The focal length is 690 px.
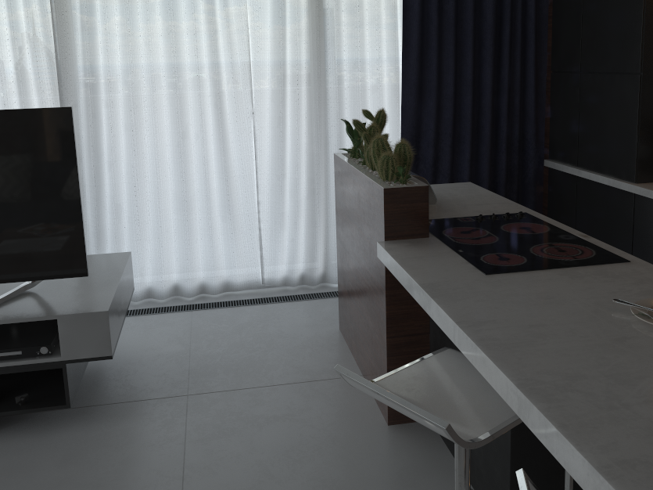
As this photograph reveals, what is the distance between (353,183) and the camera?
10.3ft

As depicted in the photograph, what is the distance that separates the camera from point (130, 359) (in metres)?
3.52

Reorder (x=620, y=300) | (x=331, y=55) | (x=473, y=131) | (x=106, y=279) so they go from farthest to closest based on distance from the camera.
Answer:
(x=473, y=131) > (x=331, y=55) > (x=106, y=279) > (x=620, y=300)

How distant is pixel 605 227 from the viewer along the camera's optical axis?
3.86 meters

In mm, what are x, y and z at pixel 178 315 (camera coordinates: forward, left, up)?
(4101, 864, -405)

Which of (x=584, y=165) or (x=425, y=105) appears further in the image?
(x=425, y=105)

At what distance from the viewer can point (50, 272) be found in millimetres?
2872

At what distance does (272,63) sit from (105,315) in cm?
201

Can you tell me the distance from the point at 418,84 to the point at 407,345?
2.02 m

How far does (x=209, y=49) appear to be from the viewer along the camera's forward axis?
4.01 m

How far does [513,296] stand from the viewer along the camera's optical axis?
2.00 meters

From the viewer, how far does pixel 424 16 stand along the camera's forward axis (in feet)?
13.6

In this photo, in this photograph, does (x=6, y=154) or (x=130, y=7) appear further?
(x=130, y=7)

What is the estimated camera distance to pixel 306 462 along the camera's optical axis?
2.60 metres

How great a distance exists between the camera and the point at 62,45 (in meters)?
3.86

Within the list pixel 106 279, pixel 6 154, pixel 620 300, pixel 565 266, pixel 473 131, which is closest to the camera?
pixel 620 300

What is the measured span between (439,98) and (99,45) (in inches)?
81.2

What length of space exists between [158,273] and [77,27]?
153cm

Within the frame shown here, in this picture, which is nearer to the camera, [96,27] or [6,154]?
[6,154]

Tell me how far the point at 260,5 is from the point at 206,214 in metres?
1.30

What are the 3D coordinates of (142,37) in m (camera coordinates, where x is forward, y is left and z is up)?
(3.95, 1.07, 1.21)

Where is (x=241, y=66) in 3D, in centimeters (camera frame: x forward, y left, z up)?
(407, 51, 107)

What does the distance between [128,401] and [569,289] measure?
1.98 m
